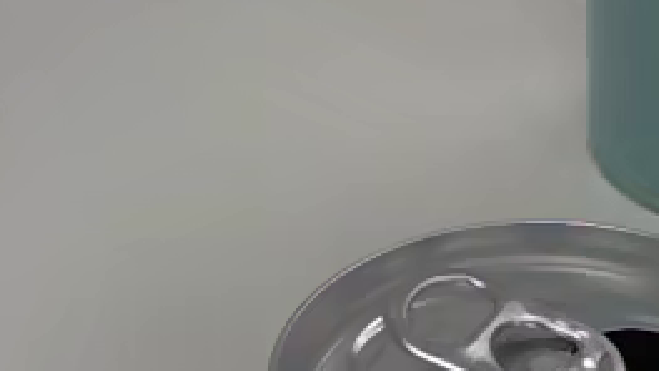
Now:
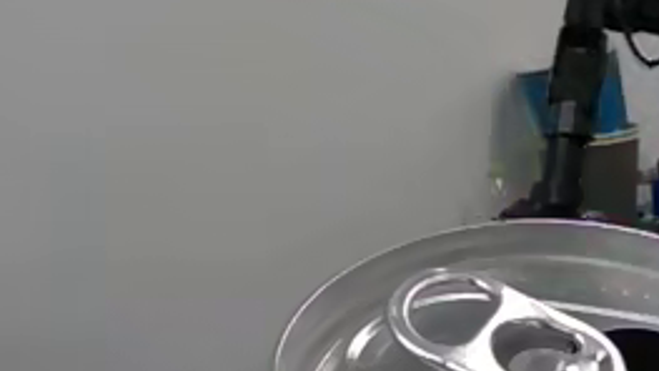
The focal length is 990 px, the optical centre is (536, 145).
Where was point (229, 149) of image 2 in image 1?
out of view
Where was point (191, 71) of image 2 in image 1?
out of view
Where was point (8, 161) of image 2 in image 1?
out of view
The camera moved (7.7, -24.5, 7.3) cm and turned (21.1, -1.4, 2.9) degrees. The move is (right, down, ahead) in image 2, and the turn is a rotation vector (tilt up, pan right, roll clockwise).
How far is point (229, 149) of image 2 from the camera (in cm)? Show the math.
Match in image 1: out of view, so can't triangulate
Depth by eye: about 147.8 cm
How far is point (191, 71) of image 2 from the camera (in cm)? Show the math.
Match in image 1: out of view, so can't triangulate
Depth by eye: about 142.7 cm
